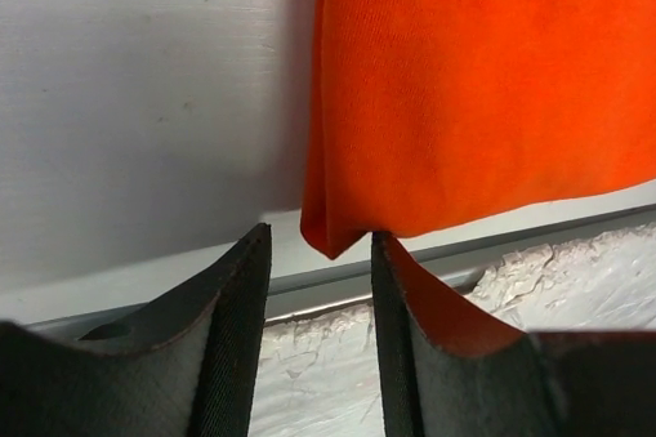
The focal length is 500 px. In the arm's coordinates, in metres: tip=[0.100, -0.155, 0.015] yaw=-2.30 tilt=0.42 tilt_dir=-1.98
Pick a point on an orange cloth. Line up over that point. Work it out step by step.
Orange cloth: at (531, 36)
Where the gripper would land: (312, 249)
Gap right in the image ≈ 0.062 m
Gap up in the image ≈ 0.058 m
Image right, in the arm's axes = (cos(yaw), sin(yaw)) = (cos(-2.30), sin(-2.30)) = (-0.666, -0.746)
Image up, in the arm's axes = (-sin(yaw), cos(yaw)) = (0.746, -0.666)
Move = gap right · image right + gap up · image up = 0.062 · (-0.666, -0.746) + 0.058 · (0.746, -0.666) = (0.002, -0.085) m
New position = tip + move = (0.100, -0.155) + (0.002, -0.085) = (0.102, -0.240) m
Distance to move = √(0.002² + (-0.085)²) = 0.085 m
Lined up before moving (within 0.02 m)? 0.085 ≥ 0.02, so no
